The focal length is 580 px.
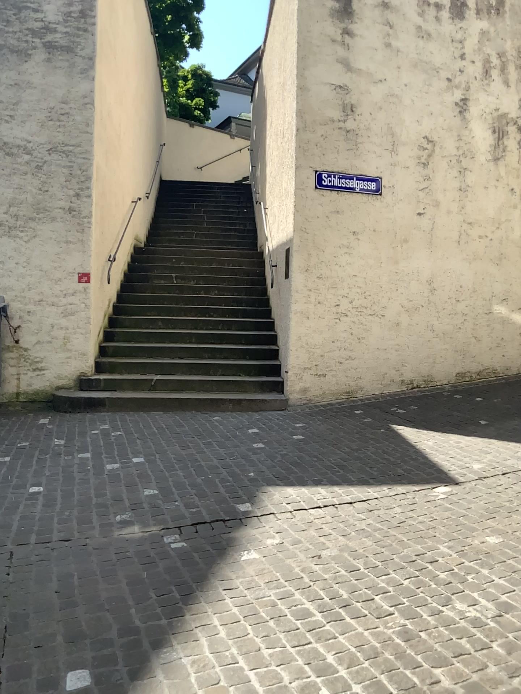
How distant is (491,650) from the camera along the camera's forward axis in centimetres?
228

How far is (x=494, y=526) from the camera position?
3461 mm

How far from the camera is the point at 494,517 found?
360cm

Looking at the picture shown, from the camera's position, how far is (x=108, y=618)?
8.25ft

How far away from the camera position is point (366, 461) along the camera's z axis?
482 cm

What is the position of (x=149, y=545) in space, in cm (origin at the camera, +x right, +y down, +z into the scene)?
(-64, 114, 330)

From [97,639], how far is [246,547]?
108cm

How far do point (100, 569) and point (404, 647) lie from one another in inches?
61.8

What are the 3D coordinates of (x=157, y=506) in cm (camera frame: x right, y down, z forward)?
(-70, 109, 390)

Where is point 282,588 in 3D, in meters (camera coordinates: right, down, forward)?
(0.10, 1.17, 2.77)

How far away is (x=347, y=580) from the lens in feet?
9.30

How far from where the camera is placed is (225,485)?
4.34m

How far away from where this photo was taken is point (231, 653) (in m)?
2.24

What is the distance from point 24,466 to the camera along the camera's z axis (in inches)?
184
